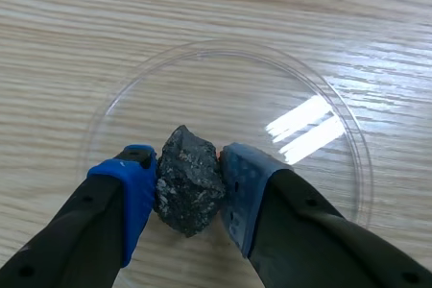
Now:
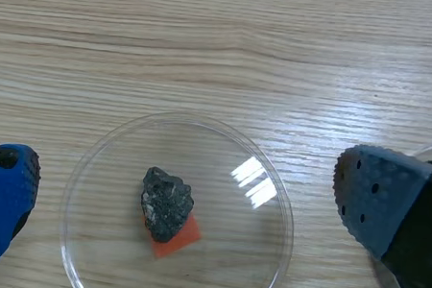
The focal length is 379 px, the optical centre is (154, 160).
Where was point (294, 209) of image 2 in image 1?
[374, 167]
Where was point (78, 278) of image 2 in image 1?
hidden
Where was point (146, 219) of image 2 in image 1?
moved
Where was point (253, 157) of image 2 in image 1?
[322, 100]
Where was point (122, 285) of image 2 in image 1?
[152, 250]
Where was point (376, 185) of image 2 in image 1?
on the gripper
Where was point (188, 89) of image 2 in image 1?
[244, 11]
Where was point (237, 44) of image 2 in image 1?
out of view
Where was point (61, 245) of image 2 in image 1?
hidden
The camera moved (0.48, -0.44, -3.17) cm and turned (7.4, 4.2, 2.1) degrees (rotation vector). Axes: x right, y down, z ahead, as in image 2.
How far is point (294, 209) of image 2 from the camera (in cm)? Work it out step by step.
In image 1: (374, 167)
Lens distortion: small
Corrected for the turn = (374, 167) rotated by (-7.4, -4.2, -2.1) degrees = (341, 208)
Disparity in x = 341 - 294 = 47 px
Pixels from centre = 341 - 154 = 187 px
Depth = (focal length * move right - pixels from centre * move ahead) / disparity = (379 * 0.48 - 187 * (-3.17)) / 47 = (181.92 - (-592.79)) / 47 = 774.71 / 47 = 16.5 cm
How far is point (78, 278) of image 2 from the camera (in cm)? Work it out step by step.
In image 1: hidden, so can't triangulate
Depth by eye ≈ 15.9 cm
